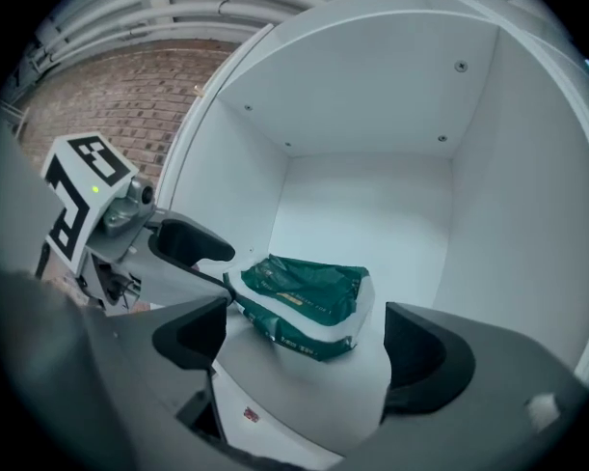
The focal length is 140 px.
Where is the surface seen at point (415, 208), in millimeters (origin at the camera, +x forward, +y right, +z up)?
(198, 203, 44)

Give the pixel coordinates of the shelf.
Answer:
(309, 396)

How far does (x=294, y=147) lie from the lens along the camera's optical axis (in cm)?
31.5

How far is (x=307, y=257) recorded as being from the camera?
0.31 metres

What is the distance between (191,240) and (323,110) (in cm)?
26.4

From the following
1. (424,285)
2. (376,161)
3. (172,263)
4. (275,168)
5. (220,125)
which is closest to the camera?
(172,263)

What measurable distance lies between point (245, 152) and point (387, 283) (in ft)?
1.19

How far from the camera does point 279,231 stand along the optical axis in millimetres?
365

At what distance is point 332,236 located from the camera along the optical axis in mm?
283

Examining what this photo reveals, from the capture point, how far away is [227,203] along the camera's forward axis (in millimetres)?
263

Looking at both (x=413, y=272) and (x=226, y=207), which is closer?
(x=413, y=272)

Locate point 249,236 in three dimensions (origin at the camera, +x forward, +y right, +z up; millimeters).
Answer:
(323, -102, -3)

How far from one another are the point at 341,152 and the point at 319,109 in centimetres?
11.9

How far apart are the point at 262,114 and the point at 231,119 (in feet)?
0.20

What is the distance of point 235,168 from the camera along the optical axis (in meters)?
0.26

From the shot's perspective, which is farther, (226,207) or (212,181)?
(226,207)

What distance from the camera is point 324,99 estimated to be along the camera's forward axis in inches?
6.35

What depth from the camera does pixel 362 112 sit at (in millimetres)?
163
